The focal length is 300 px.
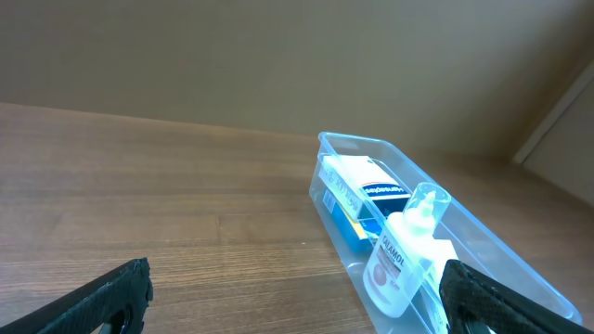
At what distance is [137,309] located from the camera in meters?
0.09

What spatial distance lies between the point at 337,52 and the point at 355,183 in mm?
330

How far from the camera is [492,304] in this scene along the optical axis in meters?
0.07

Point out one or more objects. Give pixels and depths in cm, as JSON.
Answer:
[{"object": "bottle", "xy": [397, 264], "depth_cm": 27.1}]

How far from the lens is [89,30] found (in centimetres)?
45.1

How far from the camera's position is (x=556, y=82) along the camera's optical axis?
819 mm

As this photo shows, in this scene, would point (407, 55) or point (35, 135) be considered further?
point (407, 55)

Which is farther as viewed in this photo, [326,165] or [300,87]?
[300,87]

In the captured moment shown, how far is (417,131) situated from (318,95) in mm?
301

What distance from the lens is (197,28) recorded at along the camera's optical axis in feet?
1.62

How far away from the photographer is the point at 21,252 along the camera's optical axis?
268 millimetres

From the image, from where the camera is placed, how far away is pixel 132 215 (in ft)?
1.12

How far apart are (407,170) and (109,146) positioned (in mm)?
442

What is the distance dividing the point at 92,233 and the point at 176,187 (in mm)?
117

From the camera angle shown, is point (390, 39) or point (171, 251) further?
point (390, 39)

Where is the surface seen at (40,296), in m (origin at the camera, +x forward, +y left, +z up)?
(0.240, 0.207, -0.103)

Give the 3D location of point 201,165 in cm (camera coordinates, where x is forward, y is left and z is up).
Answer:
(46.6, 14.8, 0.4)

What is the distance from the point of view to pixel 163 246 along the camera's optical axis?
314mm
